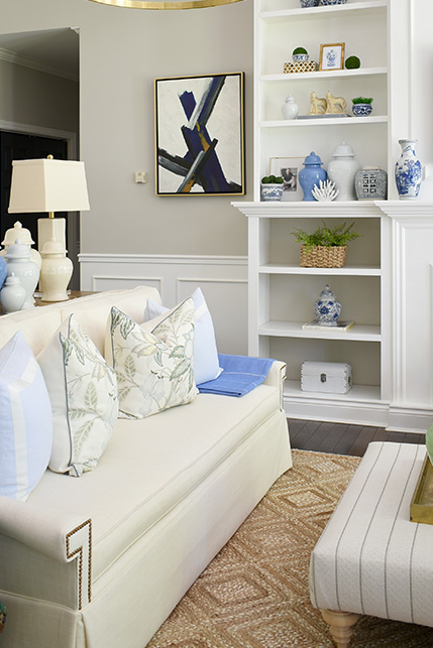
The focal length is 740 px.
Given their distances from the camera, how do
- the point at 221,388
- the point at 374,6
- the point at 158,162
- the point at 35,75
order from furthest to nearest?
the point at 35,75 → the point at 158,162 → the point at 374,6 → the point at 221,388

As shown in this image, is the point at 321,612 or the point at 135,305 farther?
the point at 135,305

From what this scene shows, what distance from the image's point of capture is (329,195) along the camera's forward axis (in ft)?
14.2

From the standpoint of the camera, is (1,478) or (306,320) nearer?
(1,478)

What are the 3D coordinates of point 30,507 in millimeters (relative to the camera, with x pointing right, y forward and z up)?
(-440, 1792, -433)

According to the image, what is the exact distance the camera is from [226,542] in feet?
8.97

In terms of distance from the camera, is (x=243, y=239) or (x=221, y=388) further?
(x=243, y=239)

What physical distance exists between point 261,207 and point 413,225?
88cm

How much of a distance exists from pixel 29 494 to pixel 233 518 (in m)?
0.96

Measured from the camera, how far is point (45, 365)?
7.27 ft

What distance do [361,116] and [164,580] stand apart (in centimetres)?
304

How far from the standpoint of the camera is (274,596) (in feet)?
7.87

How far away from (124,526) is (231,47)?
141 inches

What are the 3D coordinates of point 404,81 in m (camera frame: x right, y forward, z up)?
(1.06, 4.08, 1.37)

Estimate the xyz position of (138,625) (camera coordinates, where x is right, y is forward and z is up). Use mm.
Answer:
(-206, 2030, -795)

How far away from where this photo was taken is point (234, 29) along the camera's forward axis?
15.2 ft

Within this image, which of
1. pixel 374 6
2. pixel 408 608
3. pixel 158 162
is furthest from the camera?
pixel 158 162

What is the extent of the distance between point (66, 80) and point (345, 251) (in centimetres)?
389

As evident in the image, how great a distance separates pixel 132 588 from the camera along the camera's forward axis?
1.98 m

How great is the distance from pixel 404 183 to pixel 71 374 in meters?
2.49

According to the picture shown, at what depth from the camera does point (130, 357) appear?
8.94ft

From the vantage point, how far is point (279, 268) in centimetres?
443

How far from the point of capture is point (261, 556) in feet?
8.70
